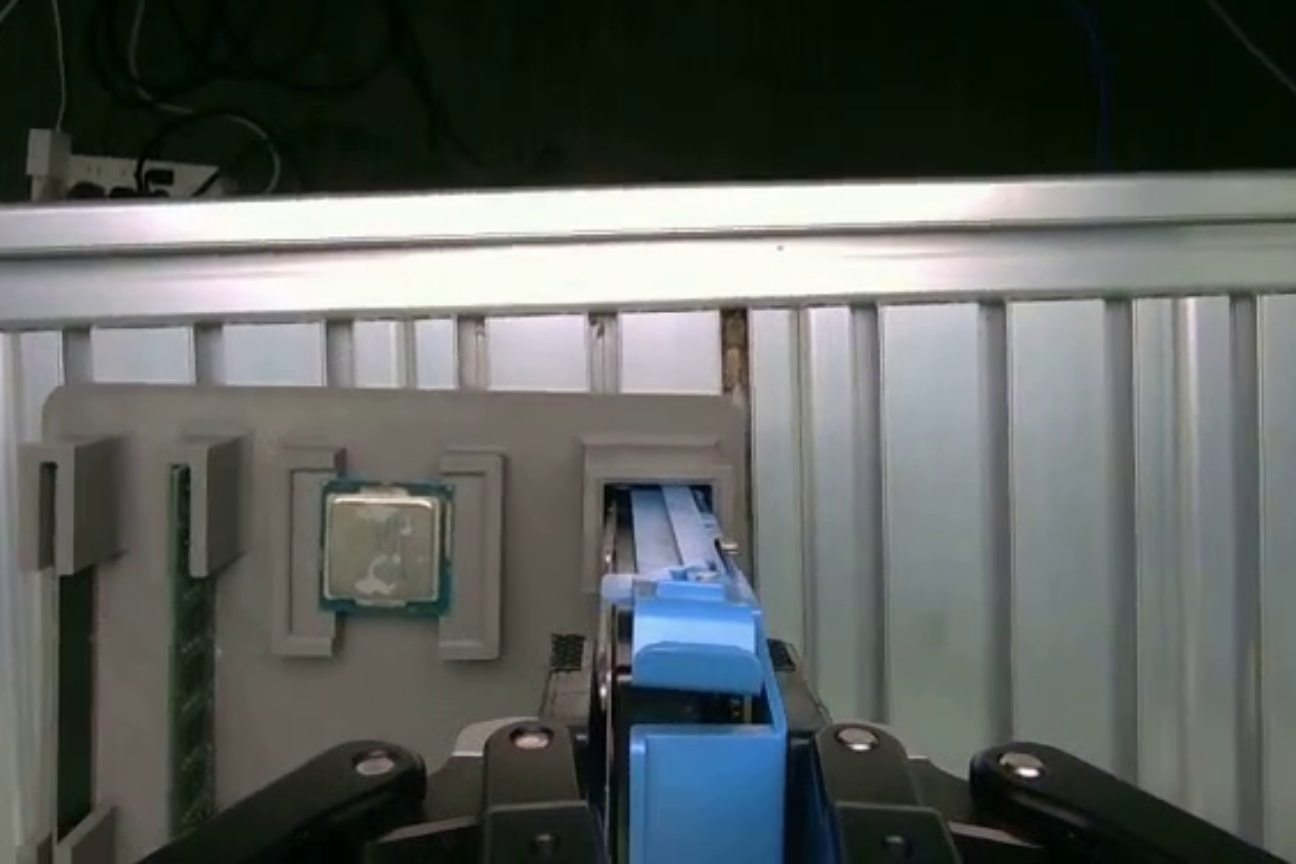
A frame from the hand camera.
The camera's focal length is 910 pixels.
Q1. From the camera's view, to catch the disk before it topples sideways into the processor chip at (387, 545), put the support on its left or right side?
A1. Left.

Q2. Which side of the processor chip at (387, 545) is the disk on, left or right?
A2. Right.

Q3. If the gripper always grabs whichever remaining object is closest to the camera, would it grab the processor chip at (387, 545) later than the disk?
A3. Yes.

